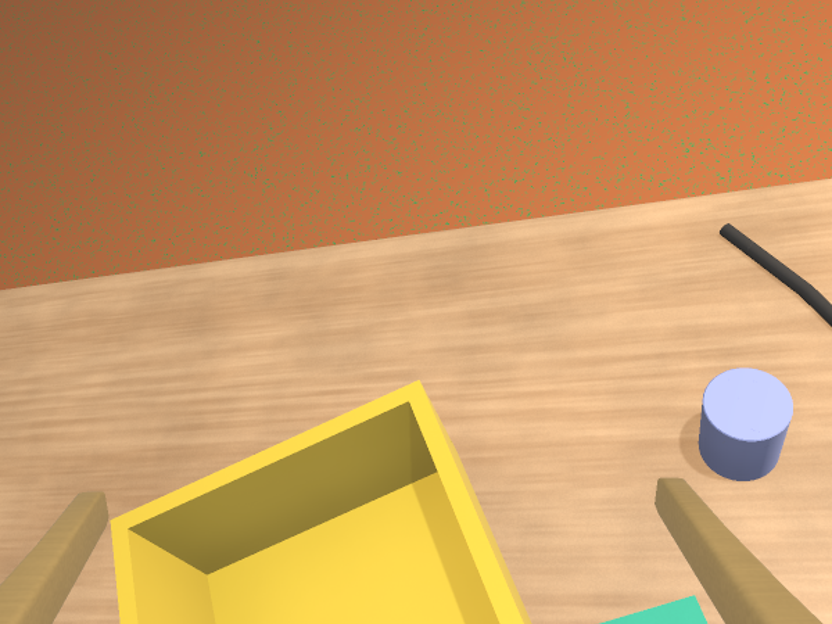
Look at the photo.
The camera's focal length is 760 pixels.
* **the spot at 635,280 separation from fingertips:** 10.5 inches
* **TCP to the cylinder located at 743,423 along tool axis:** 4.8 inches
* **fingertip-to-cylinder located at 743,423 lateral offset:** right 5.4 inches
